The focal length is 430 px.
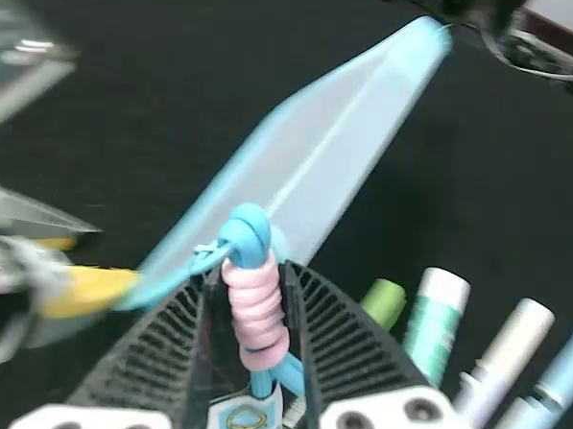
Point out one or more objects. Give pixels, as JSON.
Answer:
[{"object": "pink coiled cord", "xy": [254, 311]}]

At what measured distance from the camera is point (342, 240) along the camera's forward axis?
30.3cm

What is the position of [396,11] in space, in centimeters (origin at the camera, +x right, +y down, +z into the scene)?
(10.7, -19.7, 42.5)

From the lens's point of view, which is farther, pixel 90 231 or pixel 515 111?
pixel 515 111

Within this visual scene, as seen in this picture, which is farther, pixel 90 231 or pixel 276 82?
pixel 276 82

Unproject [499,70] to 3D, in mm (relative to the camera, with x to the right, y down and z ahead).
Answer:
(200, -135, 411)

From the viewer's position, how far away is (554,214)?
1.134ft

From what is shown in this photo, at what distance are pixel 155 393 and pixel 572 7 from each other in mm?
1858

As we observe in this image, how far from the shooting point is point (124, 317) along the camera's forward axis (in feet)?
0.848

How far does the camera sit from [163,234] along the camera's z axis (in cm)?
28.5

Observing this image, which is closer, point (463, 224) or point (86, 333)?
point (86, 333)

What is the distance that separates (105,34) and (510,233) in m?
0.353

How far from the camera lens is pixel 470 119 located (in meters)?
0.376

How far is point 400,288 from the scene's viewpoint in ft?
0.961

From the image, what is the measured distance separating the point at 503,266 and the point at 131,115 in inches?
11.51

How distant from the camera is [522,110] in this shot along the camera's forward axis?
1.287 ft

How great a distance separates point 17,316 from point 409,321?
221 mm

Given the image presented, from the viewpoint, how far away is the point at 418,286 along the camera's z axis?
298 millimetres
